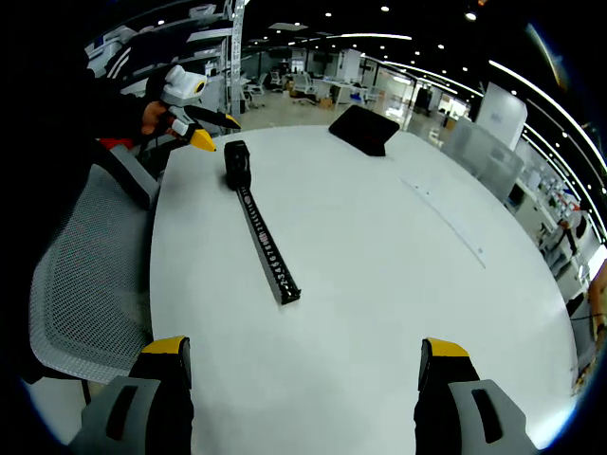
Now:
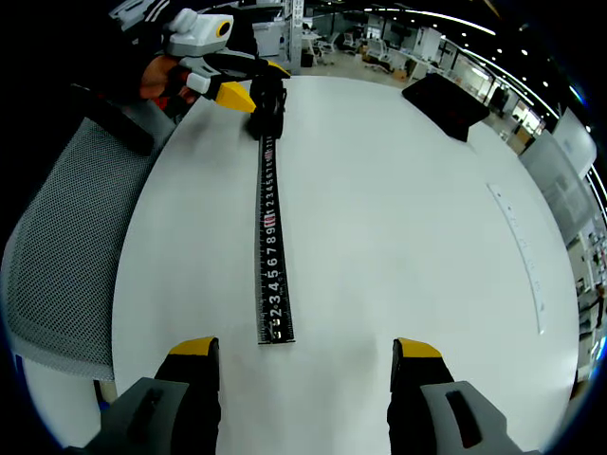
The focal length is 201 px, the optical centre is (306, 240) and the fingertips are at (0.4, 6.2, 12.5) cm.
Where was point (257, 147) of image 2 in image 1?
[236, 195]
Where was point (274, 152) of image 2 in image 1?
[251, 197]
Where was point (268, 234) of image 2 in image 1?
[267, 249]
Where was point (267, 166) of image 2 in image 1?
[249, 207]
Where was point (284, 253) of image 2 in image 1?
[283, 262]
